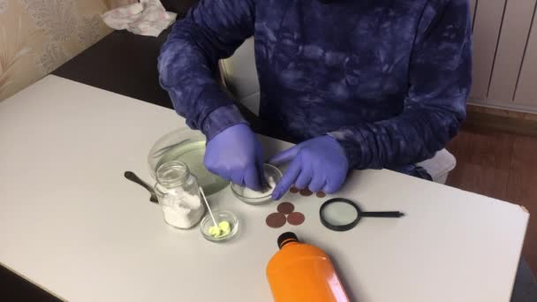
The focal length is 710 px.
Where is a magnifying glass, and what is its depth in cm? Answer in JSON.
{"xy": [347, 214], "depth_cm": 132.2}
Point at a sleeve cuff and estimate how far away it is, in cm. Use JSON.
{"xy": [222, 120], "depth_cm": 140.7}
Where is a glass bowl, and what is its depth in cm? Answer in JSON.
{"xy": [257, 195], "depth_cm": 136.2}
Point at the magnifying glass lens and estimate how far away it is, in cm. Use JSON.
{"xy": [339, 214], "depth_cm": 132.2}
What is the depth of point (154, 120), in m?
1.607
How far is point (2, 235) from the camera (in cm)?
137.0
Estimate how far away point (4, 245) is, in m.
1.347
